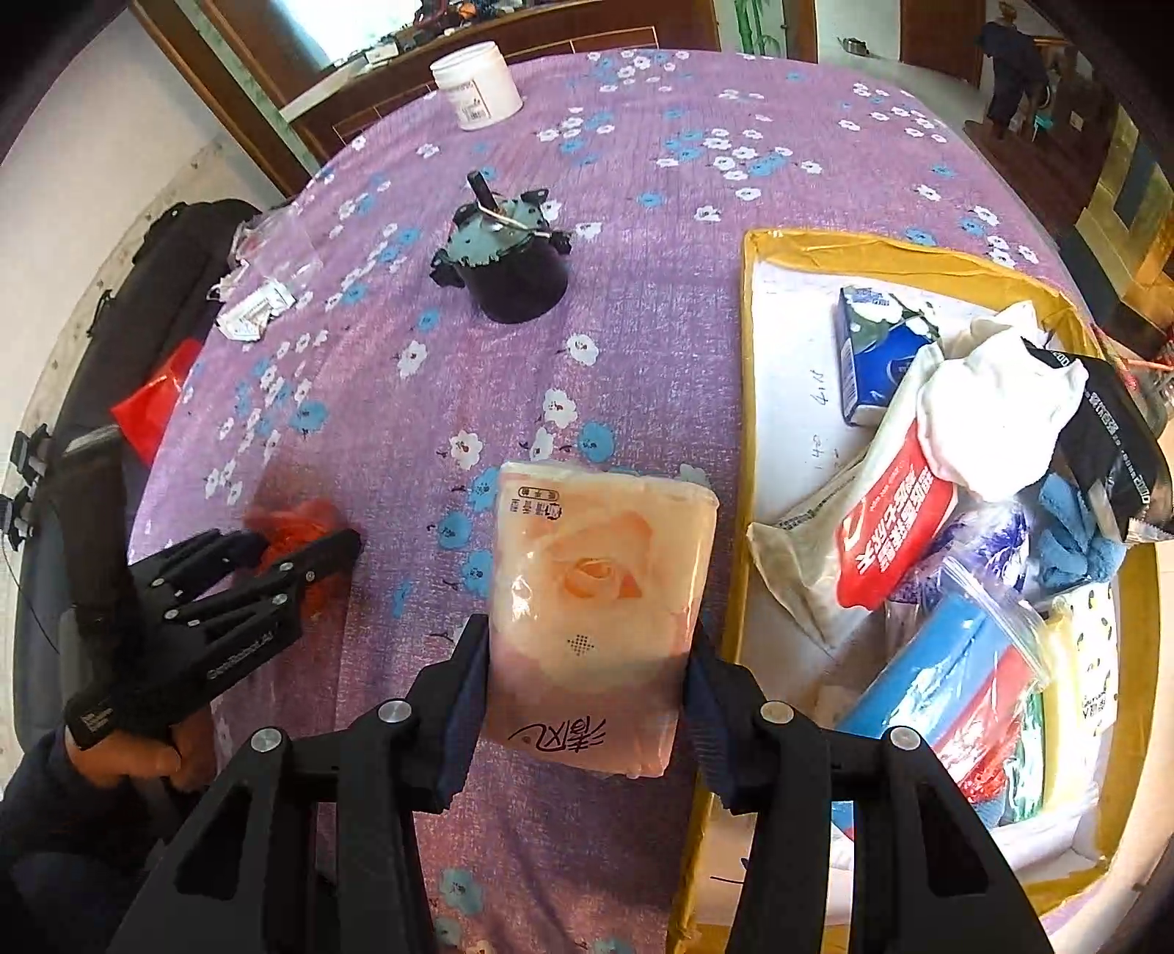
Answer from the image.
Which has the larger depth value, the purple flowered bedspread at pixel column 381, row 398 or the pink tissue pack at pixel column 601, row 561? the purple flowered bedspread
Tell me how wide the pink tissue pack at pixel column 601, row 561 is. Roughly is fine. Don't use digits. five centimetres
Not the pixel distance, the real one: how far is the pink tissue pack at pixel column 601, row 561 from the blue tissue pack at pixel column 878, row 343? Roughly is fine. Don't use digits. seventeen centimetres
